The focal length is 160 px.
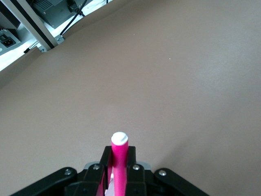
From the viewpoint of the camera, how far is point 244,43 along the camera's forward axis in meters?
0.39

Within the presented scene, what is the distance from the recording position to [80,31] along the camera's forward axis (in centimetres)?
49.1

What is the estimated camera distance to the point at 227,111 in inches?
13.05

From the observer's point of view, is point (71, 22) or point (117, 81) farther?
point (71, 22)

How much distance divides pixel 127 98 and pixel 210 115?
18.4 centimetres

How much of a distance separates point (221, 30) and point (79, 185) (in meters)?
0.49

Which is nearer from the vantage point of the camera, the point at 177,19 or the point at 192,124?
the point at 192,124

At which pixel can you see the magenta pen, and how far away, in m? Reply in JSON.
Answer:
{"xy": [119, 163], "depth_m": 0.145}

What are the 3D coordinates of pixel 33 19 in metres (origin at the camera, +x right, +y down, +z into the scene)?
(-0.237, -0.192, 0.377)

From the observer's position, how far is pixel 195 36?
422 millimetres

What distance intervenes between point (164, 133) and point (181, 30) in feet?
0.97

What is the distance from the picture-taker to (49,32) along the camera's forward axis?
42.5 cm

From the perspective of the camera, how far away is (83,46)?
0.46m

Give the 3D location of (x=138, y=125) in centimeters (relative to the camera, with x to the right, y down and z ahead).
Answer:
(1.5, 5.9, 34.5)

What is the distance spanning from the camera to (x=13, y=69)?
1.514 ft

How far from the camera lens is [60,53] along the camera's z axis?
0.46 metres

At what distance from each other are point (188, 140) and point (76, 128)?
24.4cm

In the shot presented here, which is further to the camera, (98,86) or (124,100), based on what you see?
(98,86)
